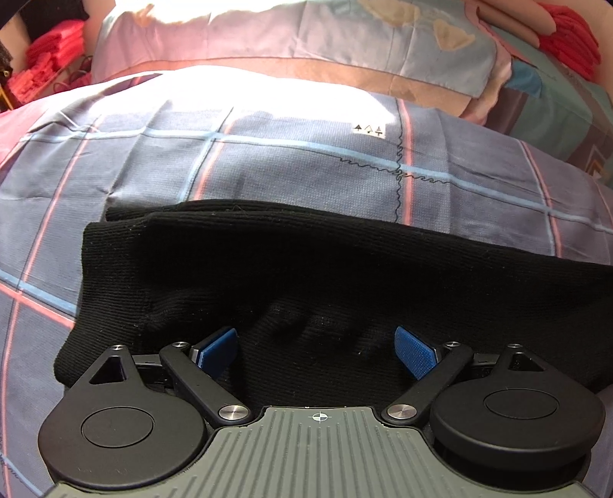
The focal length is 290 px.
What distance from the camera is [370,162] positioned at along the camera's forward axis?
21.1cm

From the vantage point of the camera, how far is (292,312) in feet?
0.53

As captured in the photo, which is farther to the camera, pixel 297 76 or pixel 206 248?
pixel 297 76

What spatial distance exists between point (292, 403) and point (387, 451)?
10.7cm

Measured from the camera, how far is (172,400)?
0.06 m

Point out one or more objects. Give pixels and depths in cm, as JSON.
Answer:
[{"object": "plaid bedsheet", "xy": [267, 161], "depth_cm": 20.1}]

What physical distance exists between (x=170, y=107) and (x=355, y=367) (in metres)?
0.27

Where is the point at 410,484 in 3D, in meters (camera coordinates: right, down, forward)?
(0.018, 0.043, 0.040)

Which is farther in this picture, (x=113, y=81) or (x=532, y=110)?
(x=532, y=110)

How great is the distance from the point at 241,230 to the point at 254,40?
59.7cm

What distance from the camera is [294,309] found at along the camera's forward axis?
0.528 feet

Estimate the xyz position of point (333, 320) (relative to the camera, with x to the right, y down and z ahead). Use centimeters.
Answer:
(1.0, 3.4, 16.2)

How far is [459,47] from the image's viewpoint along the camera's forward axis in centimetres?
44.9

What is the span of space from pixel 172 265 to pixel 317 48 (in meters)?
0.60

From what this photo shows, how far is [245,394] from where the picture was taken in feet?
0.48

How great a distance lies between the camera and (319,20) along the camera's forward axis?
460 mm

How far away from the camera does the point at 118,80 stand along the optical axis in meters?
0.24

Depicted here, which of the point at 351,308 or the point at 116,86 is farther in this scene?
the point at 116,86
